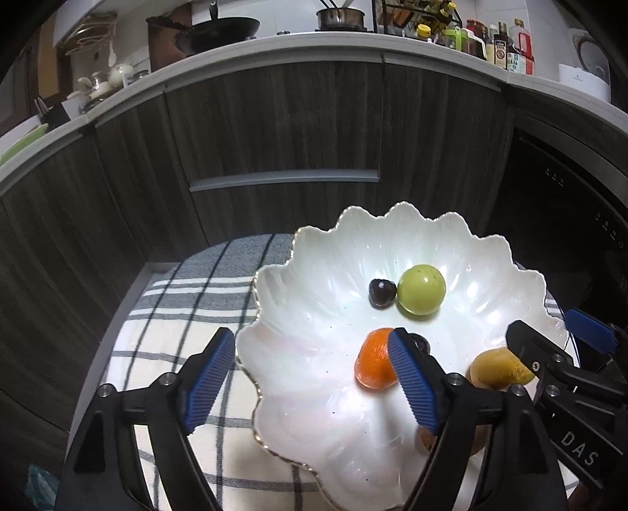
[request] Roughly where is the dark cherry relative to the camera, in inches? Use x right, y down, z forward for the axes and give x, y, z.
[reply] (2.5, 0.9, 8.8)
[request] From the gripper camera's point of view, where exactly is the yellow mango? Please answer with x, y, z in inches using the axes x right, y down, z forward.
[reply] (5.6, 3.0, 5.2)
